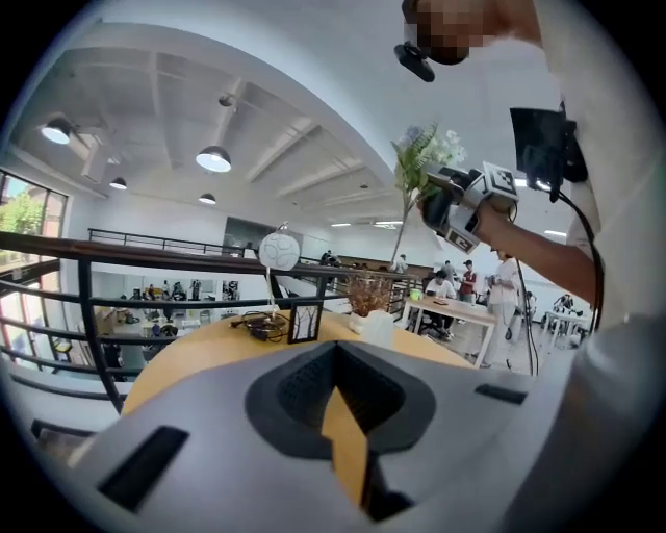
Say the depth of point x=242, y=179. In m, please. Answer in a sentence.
It's about 4.6 m away.
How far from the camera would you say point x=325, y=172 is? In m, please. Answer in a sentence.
Its depth is about 4.0 m.
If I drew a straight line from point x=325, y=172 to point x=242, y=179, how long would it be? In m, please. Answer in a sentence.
It comes to 3.0 m.
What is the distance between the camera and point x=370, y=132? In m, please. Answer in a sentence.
That's 1.2 m.
